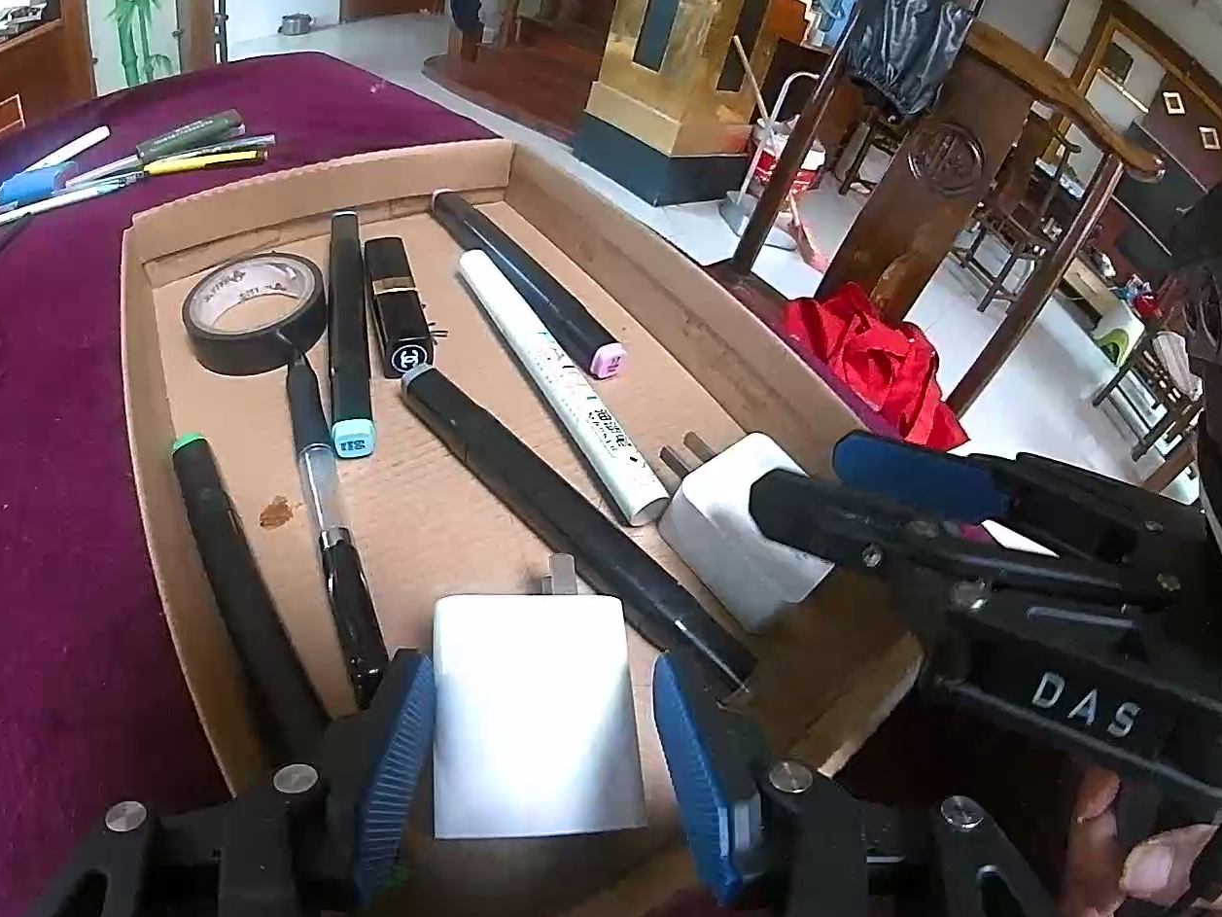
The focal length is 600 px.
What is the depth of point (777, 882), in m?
0.062
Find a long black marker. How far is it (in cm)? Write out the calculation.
Pixel: (499, 458)
Edge pixels: (554, 549), (595, 506)
Span in the image = √((595 − 554)² + (549 − 506)²) = 59 px
Real span ≈ 1.7 cm
Depth = focal length × real span ÷ span in the image = 600 × 1.7 ÷ 59 = 17.3 cm
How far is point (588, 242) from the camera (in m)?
0.264
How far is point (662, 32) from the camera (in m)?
1.510
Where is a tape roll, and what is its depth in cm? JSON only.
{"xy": [233, 352], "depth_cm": 19.4}
